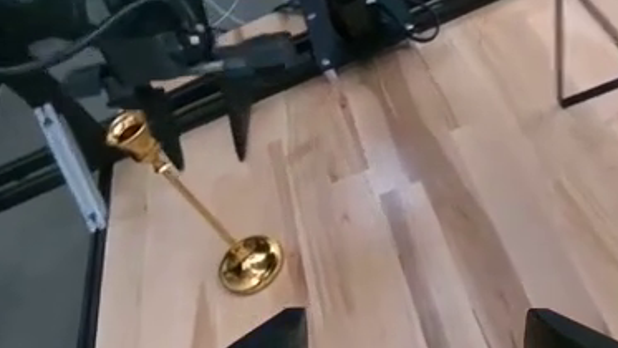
Measured left/right from the fingertips, the gold stem sits 171 mm left.
In this image, the depth of the gold stem is roughly 412 mm.
